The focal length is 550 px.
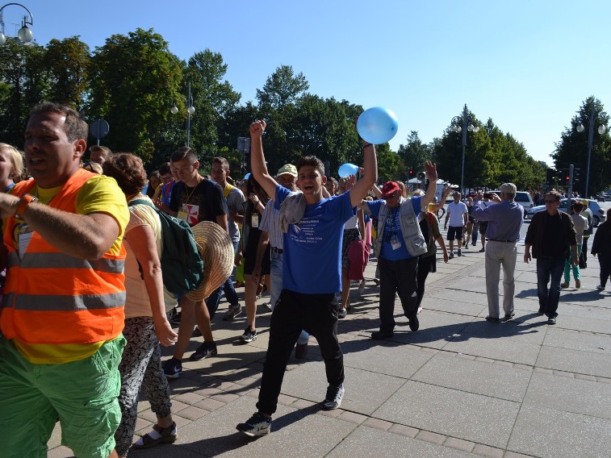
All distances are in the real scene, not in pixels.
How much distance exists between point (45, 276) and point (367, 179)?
2.20 metres

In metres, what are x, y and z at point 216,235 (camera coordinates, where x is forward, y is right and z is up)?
(3.95, -0.64, -0.04)

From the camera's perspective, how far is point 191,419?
388 cm

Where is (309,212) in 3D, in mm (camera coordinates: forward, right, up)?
(3855, 29, 117)

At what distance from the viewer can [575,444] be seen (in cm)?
368

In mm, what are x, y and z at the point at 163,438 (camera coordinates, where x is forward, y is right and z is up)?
(3464, -898, -1324)

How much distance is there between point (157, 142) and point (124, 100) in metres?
15.9

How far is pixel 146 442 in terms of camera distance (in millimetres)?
3416

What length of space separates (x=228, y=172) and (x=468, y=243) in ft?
45.0

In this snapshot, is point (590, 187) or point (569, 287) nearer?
point (569, 287)

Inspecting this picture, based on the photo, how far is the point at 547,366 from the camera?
5.41 metres

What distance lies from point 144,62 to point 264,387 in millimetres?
35895

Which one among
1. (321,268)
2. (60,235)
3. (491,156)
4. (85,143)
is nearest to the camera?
(60,235)

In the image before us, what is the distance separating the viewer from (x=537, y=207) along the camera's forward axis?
32.8m

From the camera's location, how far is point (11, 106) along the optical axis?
3848cm

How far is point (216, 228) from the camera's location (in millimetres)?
3969

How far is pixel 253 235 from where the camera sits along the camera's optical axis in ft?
19.2

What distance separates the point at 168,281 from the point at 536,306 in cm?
684

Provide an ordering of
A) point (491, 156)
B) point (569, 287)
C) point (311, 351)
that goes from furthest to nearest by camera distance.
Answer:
point (491, 156), point (569, 287), point (311, 351)

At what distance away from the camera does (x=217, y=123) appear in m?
68.3

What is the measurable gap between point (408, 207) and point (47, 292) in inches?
189

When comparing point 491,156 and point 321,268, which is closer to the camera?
point 321,268

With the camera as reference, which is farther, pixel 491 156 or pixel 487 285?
pixel 491 156
